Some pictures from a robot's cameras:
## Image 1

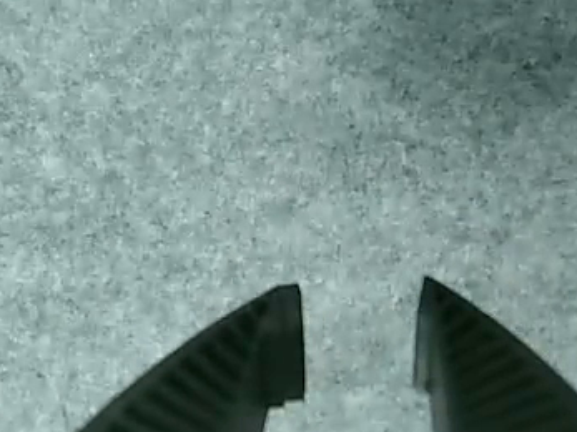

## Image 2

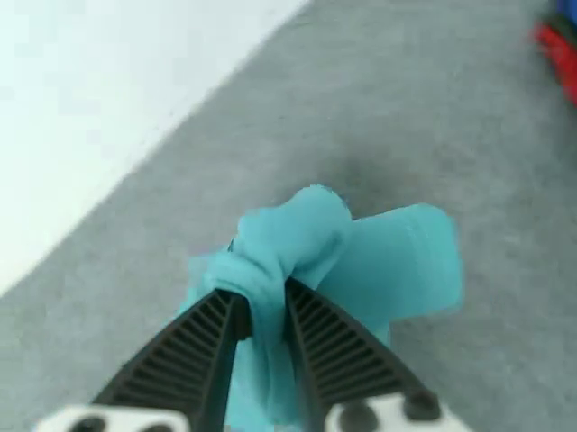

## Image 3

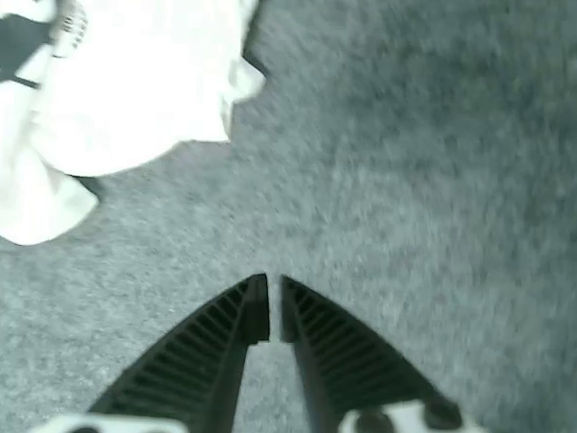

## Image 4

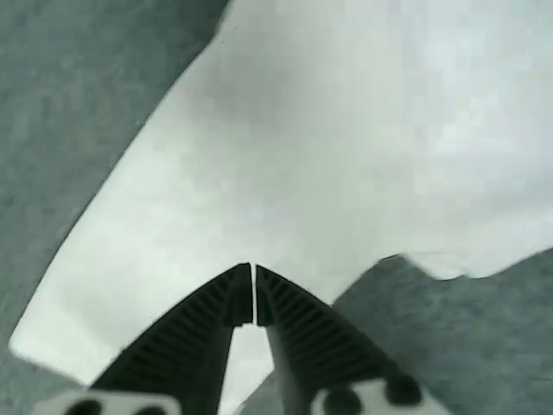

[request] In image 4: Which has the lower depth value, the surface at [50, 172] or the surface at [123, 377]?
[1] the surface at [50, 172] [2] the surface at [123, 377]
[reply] 2
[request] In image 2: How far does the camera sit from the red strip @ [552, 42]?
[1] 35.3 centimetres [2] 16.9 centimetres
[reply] 1
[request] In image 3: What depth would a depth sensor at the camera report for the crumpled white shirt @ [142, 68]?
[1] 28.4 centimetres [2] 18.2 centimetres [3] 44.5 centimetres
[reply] 2
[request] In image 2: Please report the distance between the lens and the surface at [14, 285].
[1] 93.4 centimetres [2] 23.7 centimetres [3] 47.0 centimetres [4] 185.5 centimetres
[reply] 3
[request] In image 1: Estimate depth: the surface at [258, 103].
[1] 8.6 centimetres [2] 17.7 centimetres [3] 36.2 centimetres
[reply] 2
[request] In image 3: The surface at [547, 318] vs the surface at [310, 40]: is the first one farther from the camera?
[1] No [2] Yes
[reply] 2
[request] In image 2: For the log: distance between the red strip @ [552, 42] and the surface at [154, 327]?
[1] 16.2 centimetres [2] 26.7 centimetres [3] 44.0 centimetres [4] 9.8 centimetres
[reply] 3
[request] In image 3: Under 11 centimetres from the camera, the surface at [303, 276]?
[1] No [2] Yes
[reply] 1
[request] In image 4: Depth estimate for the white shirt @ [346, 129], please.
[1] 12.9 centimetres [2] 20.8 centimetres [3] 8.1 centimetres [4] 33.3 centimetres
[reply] 2
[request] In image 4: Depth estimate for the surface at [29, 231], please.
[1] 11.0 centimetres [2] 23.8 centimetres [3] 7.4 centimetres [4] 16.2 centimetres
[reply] 2
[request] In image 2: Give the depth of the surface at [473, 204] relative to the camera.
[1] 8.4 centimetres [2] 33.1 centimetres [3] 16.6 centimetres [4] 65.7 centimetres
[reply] 2
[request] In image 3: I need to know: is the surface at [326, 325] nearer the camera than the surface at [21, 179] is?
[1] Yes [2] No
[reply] 1
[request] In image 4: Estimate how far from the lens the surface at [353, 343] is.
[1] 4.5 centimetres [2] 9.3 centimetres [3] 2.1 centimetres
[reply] 2
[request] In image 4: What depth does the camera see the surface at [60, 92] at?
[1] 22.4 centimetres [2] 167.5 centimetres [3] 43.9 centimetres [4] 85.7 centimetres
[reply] 1
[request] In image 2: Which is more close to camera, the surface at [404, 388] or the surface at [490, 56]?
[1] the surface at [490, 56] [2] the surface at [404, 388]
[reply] 2
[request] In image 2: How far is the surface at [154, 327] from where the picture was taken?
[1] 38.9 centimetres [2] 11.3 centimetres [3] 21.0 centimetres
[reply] 1
